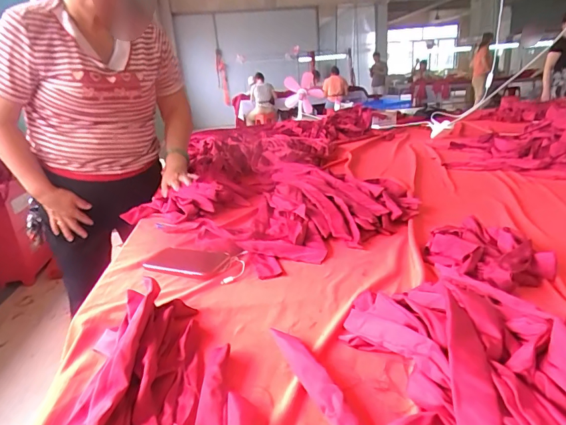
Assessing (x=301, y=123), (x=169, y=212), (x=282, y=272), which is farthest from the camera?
(x=301, y=123)

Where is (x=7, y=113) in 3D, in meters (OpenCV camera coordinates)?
(-0.762, -0.275, 1.111)

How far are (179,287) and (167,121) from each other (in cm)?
85.5

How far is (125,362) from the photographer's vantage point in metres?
0.446

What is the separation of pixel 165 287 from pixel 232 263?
0.126 m

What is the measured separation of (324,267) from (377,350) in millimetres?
247

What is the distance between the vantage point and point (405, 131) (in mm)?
2529

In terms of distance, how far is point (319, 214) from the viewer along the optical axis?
89.5 cm

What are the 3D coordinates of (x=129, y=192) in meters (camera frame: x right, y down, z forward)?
(-0.549, -0.070, 1.441)

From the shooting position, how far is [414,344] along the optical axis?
1.406ft

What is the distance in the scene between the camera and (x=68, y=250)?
1410mm

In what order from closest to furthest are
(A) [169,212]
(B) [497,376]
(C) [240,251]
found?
(B) [497,376]
(C) [240,251]
(A) [169,212]

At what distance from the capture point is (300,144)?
2028mm

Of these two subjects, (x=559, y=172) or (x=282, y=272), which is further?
(x=559, y=172)

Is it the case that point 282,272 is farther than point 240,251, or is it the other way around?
point 240,251

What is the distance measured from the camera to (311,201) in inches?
37.60

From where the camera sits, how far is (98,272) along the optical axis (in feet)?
4.636

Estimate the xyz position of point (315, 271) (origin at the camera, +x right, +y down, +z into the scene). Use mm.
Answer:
(57, 105, 712)

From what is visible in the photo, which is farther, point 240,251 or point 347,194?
point 347,194

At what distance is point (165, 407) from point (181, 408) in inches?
0.63

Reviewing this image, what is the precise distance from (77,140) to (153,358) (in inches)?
35.79

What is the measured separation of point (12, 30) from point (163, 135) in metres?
0.494

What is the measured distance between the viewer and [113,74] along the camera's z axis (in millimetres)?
1085
